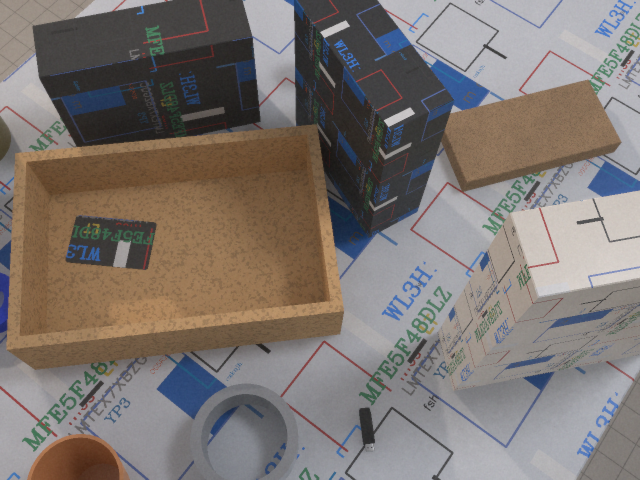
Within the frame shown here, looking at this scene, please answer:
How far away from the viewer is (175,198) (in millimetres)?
783

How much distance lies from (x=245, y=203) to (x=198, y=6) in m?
0.206

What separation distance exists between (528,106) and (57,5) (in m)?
1.353

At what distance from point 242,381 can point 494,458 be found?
250 mm

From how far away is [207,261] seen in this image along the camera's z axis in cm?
75.5

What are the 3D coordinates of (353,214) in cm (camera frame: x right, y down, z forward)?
(3.6, -2.7, 78.0)

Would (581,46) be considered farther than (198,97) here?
Yes

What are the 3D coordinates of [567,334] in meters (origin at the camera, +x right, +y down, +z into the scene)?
(0.194, 0.074, 0.571)

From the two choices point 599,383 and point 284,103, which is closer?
point 599,383

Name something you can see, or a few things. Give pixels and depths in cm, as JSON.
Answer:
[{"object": "box", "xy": [150, 71], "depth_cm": 69.9}]

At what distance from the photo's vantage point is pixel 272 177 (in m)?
0.796

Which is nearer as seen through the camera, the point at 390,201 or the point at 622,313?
the point at 622,313

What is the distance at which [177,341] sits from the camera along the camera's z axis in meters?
0.682

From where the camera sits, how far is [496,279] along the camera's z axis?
525mm

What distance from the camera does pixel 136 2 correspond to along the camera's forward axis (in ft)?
2.924

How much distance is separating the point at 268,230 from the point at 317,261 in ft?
0.205

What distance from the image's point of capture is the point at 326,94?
675 millimetres

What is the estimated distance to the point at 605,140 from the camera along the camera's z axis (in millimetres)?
800
